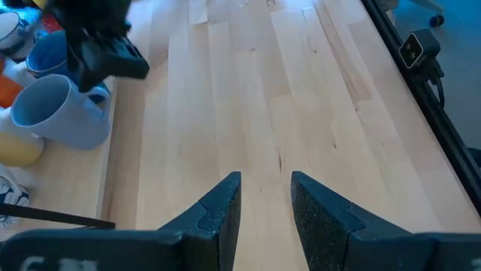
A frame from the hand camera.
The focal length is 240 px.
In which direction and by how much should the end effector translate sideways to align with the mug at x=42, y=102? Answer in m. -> Around 0.307 m left.
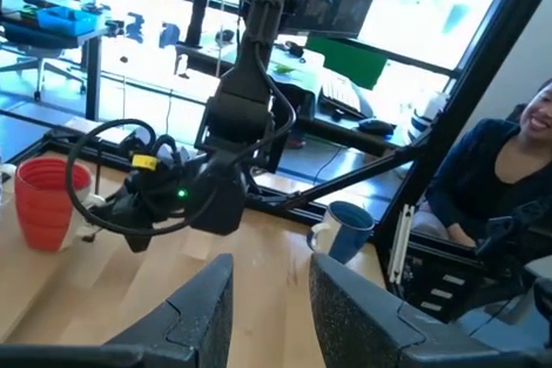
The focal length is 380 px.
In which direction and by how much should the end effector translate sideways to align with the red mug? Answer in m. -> Around 0.242 m left.
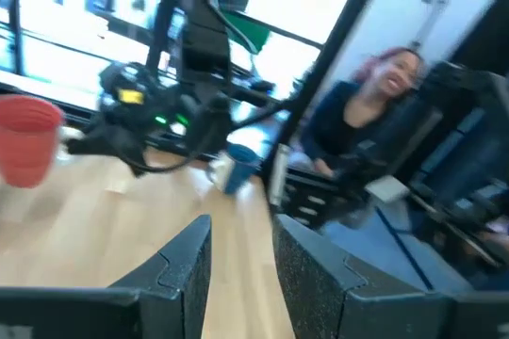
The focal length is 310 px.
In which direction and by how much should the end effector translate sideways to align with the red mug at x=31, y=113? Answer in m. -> Around 0.256 m left.
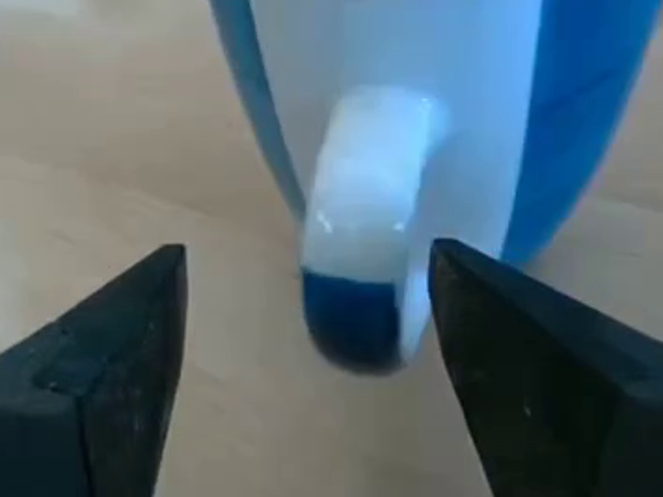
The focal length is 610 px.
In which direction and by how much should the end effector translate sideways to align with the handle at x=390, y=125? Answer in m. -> Around 0.011 m right.
